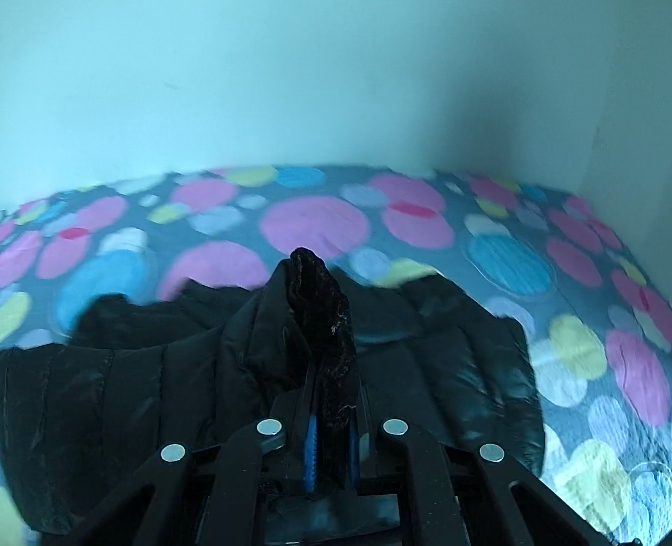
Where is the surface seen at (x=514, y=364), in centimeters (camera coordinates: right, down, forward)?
(16.4, 8.1, 23.9)

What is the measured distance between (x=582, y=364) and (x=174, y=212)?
607 millimetres

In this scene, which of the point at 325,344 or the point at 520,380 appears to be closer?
the point at 325,344

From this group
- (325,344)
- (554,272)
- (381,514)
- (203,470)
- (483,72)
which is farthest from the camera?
(483,72)

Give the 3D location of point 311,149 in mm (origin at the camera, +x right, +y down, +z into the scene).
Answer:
(-49, -253, 596)

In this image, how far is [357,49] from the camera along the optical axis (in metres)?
0.475

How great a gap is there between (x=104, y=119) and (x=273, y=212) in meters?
0.467

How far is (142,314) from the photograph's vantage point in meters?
0.247

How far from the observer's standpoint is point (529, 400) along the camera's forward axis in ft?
0.693

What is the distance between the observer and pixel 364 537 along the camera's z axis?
0.139 meters

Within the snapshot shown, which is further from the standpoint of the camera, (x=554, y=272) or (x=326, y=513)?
(x=554, y=272)

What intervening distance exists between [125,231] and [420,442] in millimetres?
491

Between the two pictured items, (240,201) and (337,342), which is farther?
(240,201)

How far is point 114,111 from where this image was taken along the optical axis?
45.6cm

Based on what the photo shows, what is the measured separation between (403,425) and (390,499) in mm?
133

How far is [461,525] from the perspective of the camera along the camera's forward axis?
40 millimetres

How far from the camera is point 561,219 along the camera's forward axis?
21.29 inches

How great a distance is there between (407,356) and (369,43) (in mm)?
553

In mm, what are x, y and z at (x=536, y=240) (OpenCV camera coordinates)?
(350, -63, 458)

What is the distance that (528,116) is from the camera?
0.577 meters

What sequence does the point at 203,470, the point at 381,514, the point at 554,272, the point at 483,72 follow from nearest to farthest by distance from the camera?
the point at 203,470, the point at 381,514, the point at 554,272, the point at 483,72

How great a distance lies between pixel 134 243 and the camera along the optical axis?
376 mm

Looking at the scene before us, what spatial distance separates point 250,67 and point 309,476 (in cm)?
61.8
